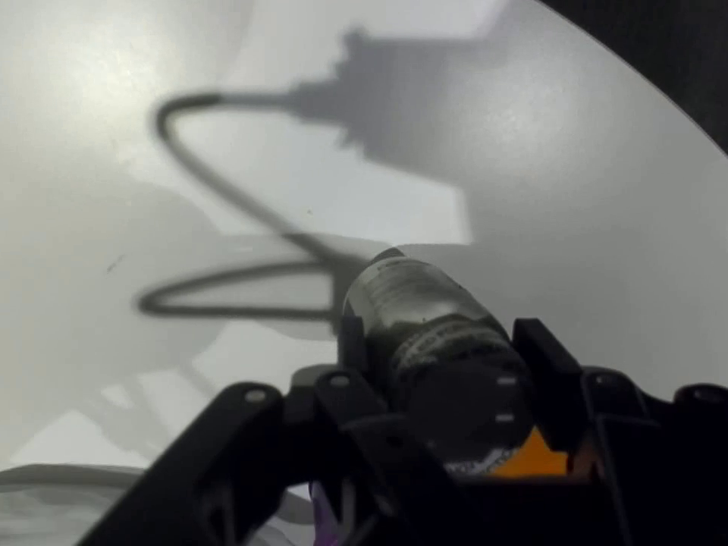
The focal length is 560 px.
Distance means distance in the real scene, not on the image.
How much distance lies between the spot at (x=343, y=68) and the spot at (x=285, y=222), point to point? It comes to 64 millimetres.
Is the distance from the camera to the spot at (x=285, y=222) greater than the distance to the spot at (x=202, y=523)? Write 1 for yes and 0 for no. 1
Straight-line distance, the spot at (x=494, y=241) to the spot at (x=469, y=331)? Somewhere around 105 millimetres.
